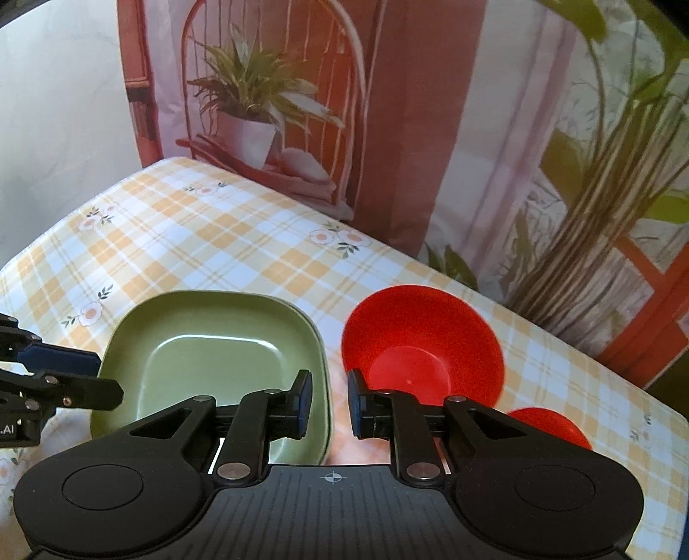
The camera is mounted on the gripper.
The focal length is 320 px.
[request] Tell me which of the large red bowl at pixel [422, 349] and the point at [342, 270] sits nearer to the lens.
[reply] The large red bowl at pixel [422, 349]
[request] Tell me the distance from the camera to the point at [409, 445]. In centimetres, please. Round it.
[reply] Roughly 6 cm
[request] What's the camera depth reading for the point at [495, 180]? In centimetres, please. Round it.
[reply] Roughly 29 cm
